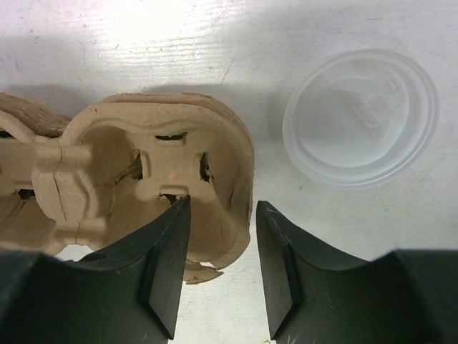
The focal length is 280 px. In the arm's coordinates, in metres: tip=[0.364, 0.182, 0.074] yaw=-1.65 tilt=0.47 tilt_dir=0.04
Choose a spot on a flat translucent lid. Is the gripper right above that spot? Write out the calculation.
Flat translucent lid: pixel (360, 115)
Where the gripper would land: (223, 195)
Offset right in the image ≈ 0.089 m
Offset up in the image ≈ 0.036 m
Image right, in the arm's axes = (cos(yaw), sin(yaw)) = (cos(-1.65), sin(-1.65)) = (-0.079, -0.997)
Image up, in the arm's axes = (-sin(yaw), cos(yaw)) = (0.997, -0.079)
Move = offset right · image right + offset up · image up = 0.089 · (-0.079, -0.997) + 0.036 · (0.997, -0.079) = (0.029, -0.092) m
Target = tip + move = (0.364, 0.182) + (0.029, -0.092) = (0.393, 0.090) m
Distance to move = √(0.029² + (-0.092)²) = 0.096 m
Lined up (within 0.02 m)? 0.096 ≥ 0.02, so no
